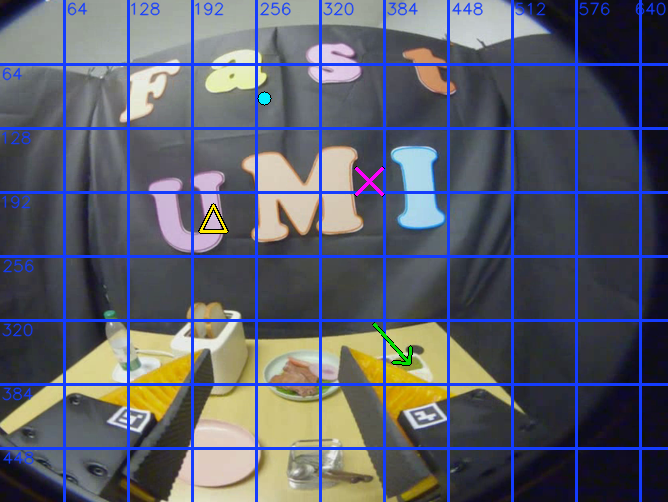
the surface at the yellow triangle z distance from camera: 77.9 cm
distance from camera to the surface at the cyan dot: 72.0 cm
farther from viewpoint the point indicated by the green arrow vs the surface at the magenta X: the surface at the magenta X
